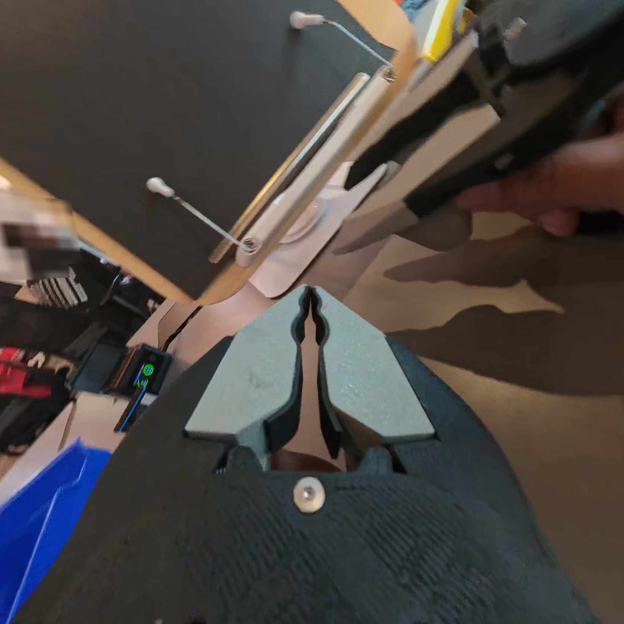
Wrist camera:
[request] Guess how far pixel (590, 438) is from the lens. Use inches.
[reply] 4.6 in.
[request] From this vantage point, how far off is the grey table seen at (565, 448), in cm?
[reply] 11.9 cm.
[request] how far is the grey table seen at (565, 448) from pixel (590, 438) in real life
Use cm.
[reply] 1.0 cm.
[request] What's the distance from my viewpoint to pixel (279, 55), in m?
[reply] 0.224 m.
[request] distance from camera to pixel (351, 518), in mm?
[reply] 47 mm.
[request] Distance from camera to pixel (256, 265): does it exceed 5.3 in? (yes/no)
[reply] Yes.
